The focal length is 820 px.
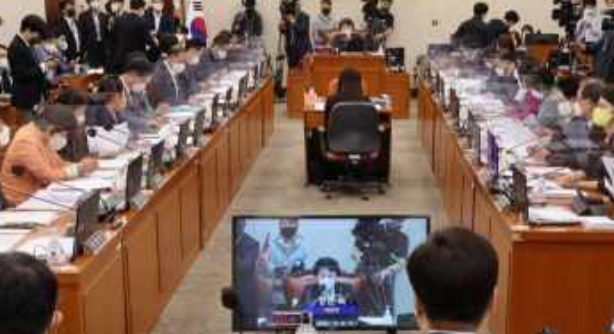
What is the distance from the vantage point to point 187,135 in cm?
573

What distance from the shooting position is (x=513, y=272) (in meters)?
3.71

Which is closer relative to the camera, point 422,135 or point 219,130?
point 219,130

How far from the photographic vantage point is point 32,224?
12.7ft

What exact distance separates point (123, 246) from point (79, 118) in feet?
4.02

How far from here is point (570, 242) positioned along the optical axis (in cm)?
368

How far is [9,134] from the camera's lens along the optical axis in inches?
171

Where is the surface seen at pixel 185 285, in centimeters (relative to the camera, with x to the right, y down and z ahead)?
(-75, 75, 524)

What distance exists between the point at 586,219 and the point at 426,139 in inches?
217

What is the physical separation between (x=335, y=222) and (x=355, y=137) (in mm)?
4255

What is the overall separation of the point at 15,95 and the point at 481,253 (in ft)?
24.0

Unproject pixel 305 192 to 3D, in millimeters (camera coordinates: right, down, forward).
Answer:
(-11, 238, 7555)

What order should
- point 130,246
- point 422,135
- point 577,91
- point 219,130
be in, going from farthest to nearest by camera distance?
point 422,135 > point 219,130 > point 577,91 > point 130,246

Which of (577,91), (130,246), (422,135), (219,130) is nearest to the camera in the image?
(130,246)

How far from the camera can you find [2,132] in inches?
168

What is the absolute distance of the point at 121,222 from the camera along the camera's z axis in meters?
3.97

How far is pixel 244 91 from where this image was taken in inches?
334

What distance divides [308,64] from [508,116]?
4585 millimetres

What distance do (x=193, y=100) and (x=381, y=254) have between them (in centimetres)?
480

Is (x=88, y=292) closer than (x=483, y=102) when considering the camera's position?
Yes

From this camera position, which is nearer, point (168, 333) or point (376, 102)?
point (168, 333)

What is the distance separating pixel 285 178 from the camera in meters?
8.16

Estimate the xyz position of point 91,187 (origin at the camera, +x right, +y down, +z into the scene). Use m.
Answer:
(-1.11, 0.11, 4.40)
